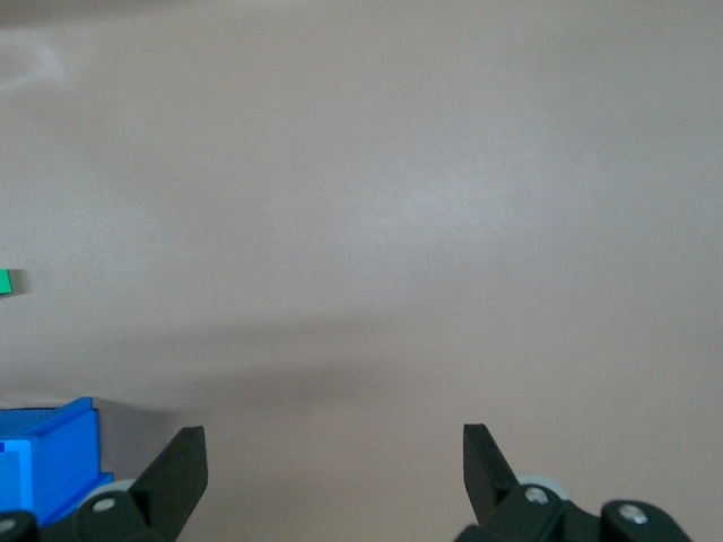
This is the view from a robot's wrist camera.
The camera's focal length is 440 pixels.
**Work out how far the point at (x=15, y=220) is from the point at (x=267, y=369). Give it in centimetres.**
about 43.6cm

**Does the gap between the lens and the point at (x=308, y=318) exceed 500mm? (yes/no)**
yes

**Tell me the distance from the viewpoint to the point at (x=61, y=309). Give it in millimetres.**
about 650mm

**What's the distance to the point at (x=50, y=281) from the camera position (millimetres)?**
about 648mm

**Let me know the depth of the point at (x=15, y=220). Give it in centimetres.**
about 64.4cm

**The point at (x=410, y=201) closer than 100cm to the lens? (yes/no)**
yes

